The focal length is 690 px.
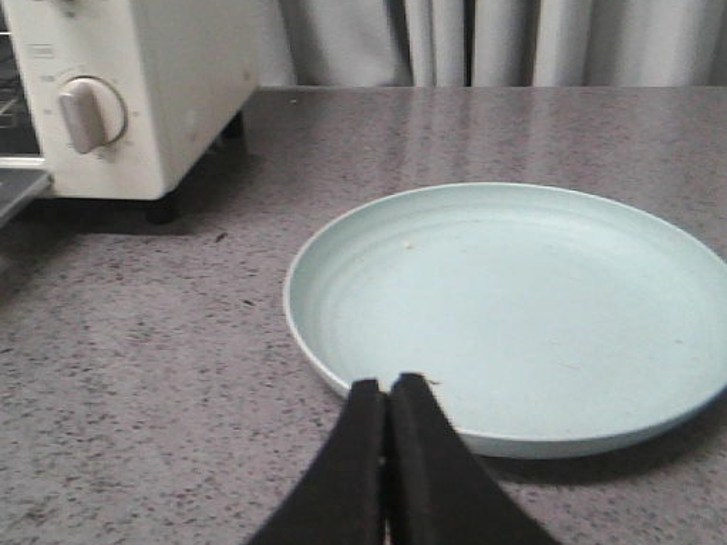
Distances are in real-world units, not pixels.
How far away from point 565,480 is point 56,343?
230 millimetres

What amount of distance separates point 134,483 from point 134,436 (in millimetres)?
24

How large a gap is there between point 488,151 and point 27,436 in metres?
0.355

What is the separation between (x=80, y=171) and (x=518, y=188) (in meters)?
0.243

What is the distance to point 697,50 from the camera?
0.626 meters

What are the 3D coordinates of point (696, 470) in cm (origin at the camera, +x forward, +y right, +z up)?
(24.9, 11.9, -7.0)

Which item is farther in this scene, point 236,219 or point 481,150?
point 481,150

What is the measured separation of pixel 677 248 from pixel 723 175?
0.159m

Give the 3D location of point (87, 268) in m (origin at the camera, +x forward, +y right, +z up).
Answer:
(0.386, -0.149, 0.003)

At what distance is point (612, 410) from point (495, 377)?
0.047 meters

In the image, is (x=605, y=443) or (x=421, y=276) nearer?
(x=605, y=443)

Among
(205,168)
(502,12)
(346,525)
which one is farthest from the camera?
(502,12)

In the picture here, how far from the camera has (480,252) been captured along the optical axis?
37.6cm

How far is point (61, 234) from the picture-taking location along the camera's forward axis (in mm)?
420

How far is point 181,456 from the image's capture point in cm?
26.8

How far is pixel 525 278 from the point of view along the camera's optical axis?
35.3 centimetres

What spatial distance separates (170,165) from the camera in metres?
0.389

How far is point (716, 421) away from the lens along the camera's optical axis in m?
0.269

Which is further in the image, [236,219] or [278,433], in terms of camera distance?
[236,219]

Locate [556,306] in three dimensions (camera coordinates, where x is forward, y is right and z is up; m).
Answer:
(0.331, 0.093, -0.016)

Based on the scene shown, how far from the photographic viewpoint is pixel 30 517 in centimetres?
24.7

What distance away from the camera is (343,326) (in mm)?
324

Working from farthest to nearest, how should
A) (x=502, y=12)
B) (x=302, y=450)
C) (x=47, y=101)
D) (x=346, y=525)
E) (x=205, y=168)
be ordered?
1. (x=502, y=12)
2. (x=205, y=168)
3. (x=47, y=101)
4. (x=302, y=450)
5. (x=346, y=525)
